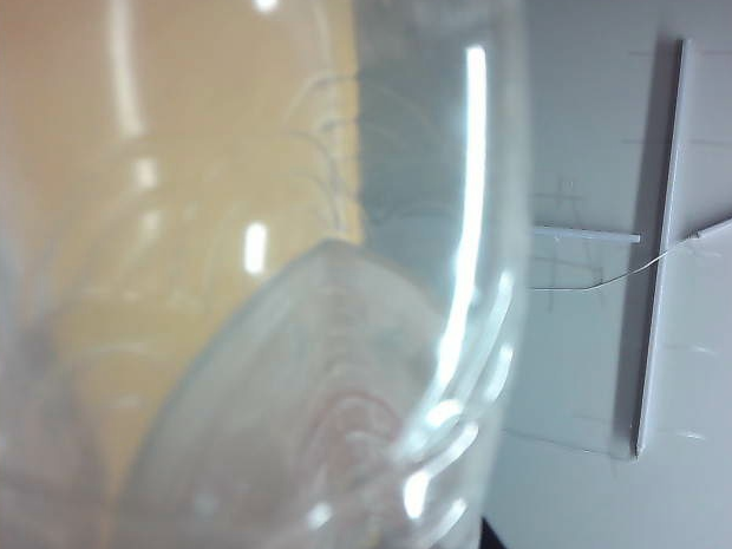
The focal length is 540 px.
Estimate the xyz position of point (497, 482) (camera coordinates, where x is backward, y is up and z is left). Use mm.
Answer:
(-1639, -634, -401)

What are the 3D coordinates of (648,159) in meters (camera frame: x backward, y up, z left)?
(-1.590, 0.339, -0.838)

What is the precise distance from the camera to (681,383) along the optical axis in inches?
60.72

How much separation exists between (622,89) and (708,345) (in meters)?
0.790

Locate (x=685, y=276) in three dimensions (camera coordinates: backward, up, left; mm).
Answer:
(-1551, -7, -923)

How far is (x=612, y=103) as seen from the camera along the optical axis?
1613 mm

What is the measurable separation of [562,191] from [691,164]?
1.197 feet

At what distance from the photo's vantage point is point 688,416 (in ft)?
5.035

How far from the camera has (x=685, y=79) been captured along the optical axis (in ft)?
5.119

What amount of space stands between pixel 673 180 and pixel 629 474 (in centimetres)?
86.5

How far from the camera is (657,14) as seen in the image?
159.2 centimetres

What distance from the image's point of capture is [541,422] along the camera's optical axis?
1.620 m

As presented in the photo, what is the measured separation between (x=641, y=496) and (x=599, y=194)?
0.892m

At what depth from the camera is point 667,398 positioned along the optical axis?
1.548m

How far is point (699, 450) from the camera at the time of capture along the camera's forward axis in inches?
59.98

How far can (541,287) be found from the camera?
5.369 feet

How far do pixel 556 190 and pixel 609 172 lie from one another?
15.9 centimetres

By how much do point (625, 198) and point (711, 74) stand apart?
0.433m
